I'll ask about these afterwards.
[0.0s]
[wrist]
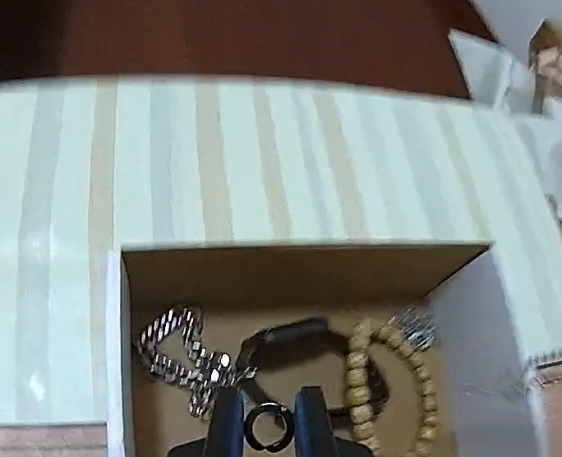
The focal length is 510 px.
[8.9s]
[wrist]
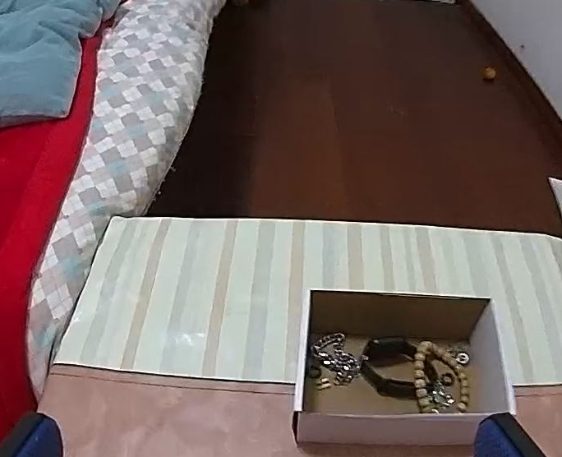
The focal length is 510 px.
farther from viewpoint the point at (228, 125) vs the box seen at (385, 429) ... The point at (228, 125).
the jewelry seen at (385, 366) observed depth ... 47 cm.
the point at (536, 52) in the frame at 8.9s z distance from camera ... 159 cm.
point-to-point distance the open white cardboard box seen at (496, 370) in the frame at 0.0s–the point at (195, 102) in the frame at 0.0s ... 24 cm.
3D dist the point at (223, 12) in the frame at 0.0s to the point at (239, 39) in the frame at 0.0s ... 9 cm.
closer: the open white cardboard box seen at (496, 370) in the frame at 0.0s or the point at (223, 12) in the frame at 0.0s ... The open white cardboard box seen at (496, 370) in the frame at 0.0s.
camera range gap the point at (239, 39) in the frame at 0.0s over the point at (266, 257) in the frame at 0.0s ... 80 cm.
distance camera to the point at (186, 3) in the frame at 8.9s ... 110 cm.
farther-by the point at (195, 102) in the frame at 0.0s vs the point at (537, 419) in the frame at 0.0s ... 13 cm.
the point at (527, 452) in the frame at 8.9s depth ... 9 cm.
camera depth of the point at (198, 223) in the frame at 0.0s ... 28 cm.
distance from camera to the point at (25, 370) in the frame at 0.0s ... 22 cm.
